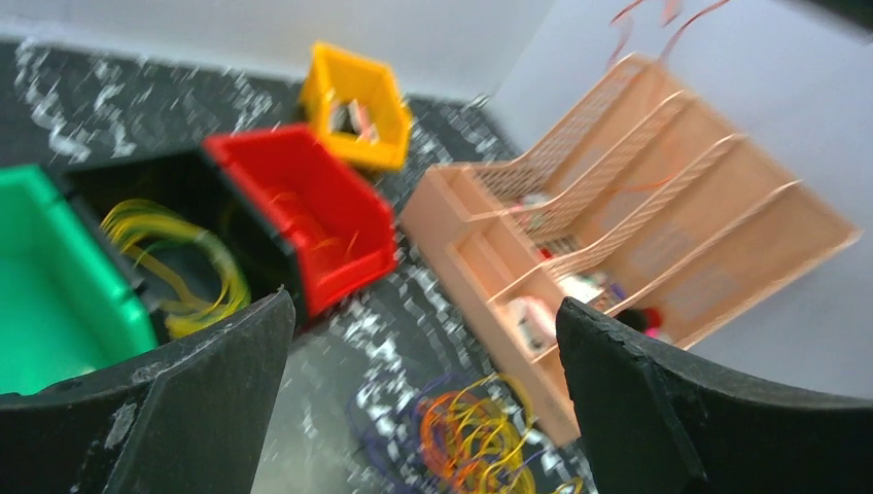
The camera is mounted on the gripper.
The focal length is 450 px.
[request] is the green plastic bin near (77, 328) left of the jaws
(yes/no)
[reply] Yes.
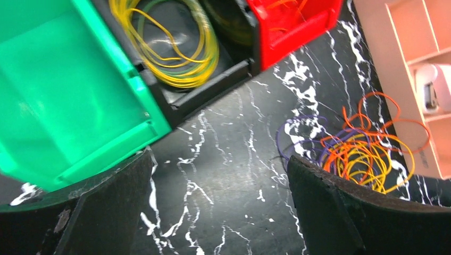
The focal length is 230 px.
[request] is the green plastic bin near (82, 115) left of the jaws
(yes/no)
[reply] Yes.
